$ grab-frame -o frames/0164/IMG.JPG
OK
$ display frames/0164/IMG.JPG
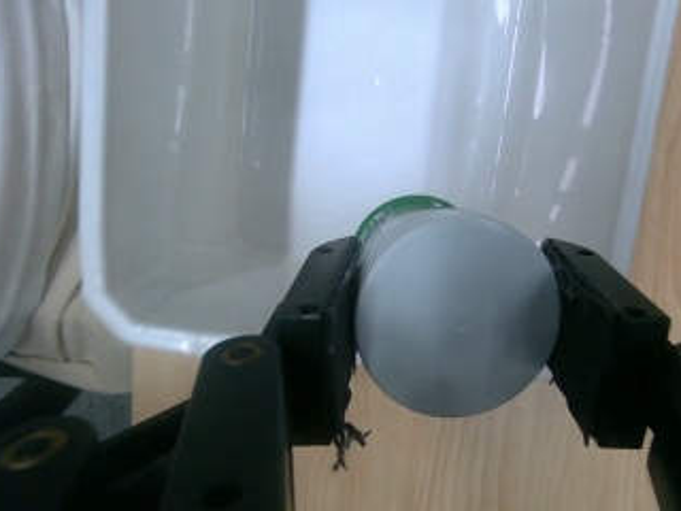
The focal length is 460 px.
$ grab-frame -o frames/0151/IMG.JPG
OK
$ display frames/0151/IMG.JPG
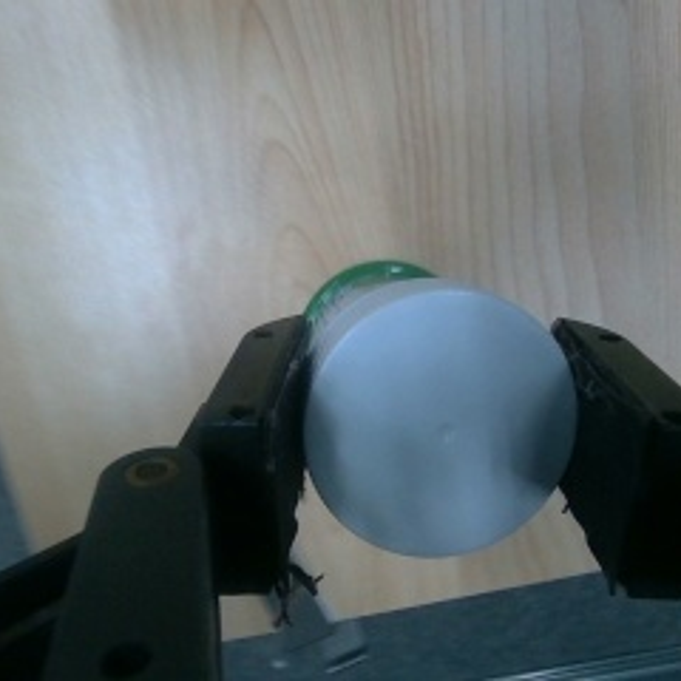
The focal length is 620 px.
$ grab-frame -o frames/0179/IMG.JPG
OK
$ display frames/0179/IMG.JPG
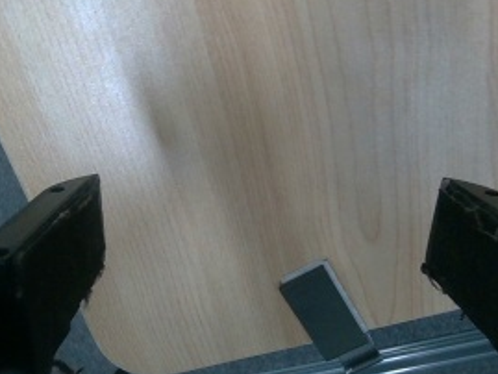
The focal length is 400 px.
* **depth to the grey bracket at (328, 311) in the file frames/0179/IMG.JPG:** 162 millimetres
